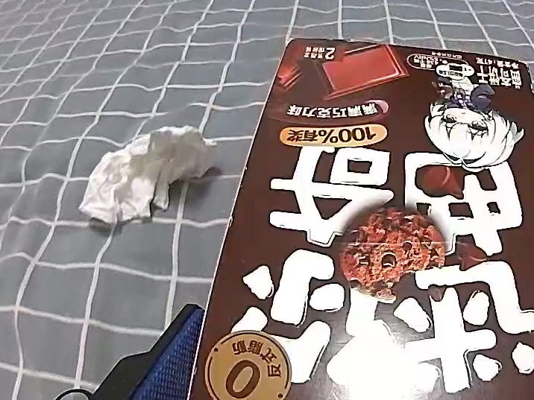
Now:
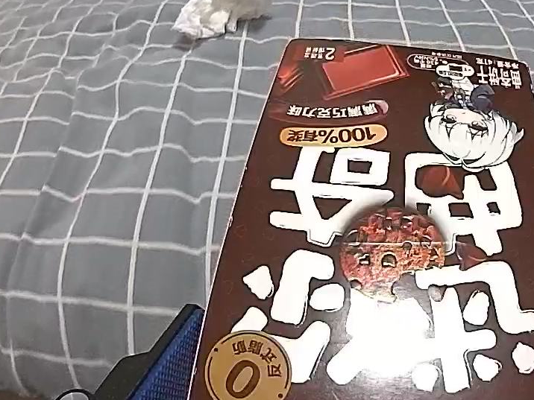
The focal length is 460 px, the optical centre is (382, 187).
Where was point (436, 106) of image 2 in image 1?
moved
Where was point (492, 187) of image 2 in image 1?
moved
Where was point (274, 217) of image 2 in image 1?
moved
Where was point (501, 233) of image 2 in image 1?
moved
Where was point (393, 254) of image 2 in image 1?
moved
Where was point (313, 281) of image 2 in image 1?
moved
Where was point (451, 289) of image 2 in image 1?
moved
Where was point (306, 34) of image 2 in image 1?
hidden
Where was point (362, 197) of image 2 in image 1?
moved
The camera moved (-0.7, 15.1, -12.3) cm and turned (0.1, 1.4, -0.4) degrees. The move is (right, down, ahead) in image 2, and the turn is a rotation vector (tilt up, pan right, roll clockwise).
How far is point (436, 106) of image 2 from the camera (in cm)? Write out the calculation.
Same point in image 1: it moved, so can't triangulate
Depth ≈ 14.5 cm
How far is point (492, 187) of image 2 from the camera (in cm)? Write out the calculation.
Same point in image 1: it moved, so can't triangulate
Depth ≈ 12.8 cm
